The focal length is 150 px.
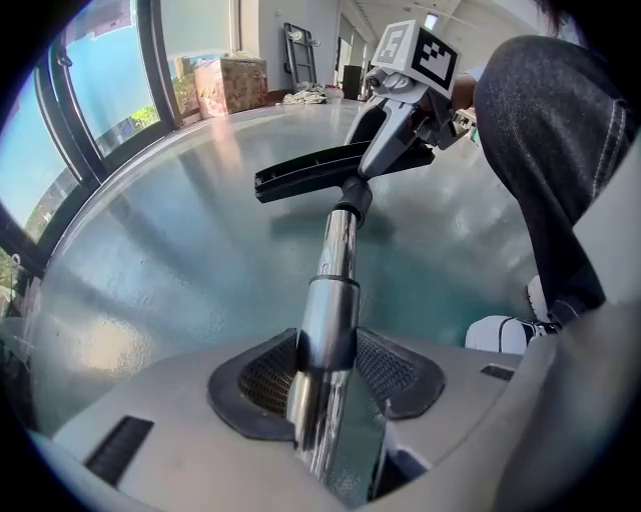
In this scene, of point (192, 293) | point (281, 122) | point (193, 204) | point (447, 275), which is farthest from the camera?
point (281, 122)

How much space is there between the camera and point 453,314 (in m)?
0.155

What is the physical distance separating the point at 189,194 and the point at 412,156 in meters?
0.421

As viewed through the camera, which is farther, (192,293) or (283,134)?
(283,134)

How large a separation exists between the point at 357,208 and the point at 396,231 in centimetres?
11.8

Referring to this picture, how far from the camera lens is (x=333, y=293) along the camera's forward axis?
0.104 metres

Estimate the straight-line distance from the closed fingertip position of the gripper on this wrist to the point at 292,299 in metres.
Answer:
0.065

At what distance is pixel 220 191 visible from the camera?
0.255 meters

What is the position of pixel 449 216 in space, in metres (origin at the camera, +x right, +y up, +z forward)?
(0.265, 0.084, 0.258)

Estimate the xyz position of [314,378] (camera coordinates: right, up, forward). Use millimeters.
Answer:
(-5, -80, 83)

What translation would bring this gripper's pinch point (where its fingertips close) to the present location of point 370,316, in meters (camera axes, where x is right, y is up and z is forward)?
(0.043, -0.012, 0.043)

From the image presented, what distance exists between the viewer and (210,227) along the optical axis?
20.6 cm

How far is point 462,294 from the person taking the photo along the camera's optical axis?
17.0 cm

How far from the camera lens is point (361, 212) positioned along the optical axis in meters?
0.139

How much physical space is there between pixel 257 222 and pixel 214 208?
10.1cm

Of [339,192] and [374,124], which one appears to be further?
[339,192]

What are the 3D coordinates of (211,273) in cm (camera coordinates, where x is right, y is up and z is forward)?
(-14.2, -2.2, 16.8)

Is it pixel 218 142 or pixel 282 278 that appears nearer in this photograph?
pixel 282 278

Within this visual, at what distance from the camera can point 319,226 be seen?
216 mm

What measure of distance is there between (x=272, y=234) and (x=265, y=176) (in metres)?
0.084

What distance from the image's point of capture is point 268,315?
0.489ft

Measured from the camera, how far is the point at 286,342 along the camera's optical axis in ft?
0.269

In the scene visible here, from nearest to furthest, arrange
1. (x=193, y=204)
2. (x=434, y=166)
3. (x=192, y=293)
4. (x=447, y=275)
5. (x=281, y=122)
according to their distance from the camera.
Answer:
(x=192, y=293), (x=447, y=275), (x=193, y=204), (x=434, y=166), (x=281, y=122)

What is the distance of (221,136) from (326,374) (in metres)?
0.817

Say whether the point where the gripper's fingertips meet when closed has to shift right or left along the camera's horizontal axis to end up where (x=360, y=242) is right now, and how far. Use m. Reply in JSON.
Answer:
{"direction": "right", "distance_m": 0.043}

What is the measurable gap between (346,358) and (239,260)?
0.165 metres

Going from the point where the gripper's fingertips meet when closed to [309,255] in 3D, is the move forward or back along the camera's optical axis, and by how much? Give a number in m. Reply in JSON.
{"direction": "forward", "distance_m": 0.081}
